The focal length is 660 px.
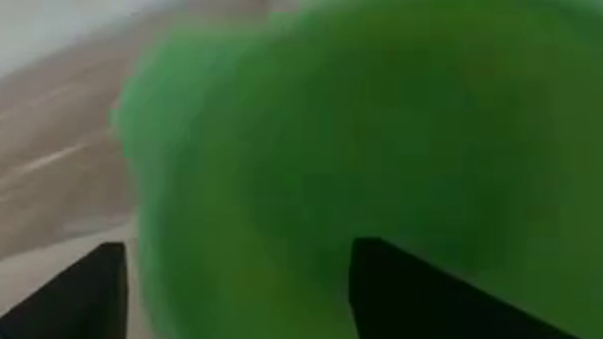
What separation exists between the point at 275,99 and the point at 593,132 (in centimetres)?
5.3

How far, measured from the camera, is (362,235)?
0.410ft

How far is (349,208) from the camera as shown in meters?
0.124

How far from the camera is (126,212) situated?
0.405ft

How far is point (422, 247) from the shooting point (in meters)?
0.126

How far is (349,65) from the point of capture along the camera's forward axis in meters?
0.117

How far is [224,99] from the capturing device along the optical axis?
0.118 metres

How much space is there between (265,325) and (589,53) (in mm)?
73

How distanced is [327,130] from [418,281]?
0.038 metres

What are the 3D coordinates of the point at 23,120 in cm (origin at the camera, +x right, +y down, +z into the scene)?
(-5.4, -1.0, 11.9)

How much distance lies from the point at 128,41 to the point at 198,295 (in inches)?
1.96

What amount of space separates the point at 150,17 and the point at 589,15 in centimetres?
7.3

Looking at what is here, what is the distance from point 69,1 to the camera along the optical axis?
115mm

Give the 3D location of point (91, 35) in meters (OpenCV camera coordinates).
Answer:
(-0.039, -0.025, 0.116)

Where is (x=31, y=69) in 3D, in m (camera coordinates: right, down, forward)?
(-0.051, -0.019, 0.117)

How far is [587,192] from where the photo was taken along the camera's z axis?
0.402ft

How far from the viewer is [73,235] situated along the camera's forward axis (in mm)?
125
